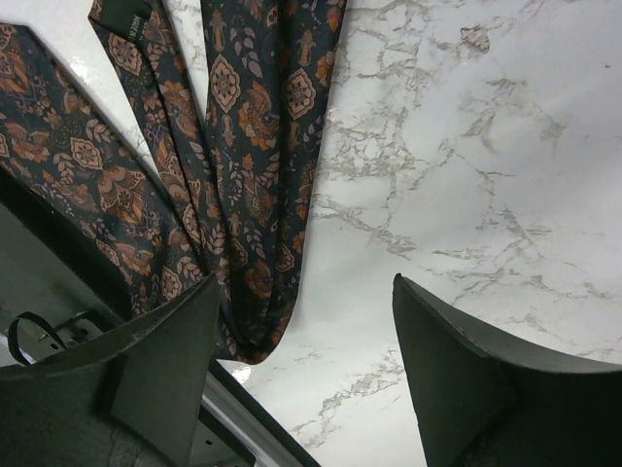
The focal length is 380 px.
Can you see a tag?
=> yes
